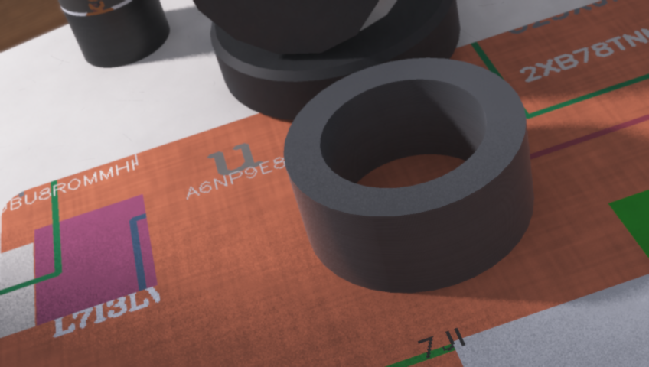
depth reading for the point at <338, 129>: 0.47 m
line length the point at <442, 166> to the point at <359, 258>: 0.09 m
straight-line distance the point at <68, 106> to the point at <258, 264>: 0.21 m
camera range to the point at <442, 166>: 0.49 m
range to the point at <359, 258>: 0.43 m
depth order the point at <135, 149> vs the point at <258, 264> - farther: The point at <135, 149>
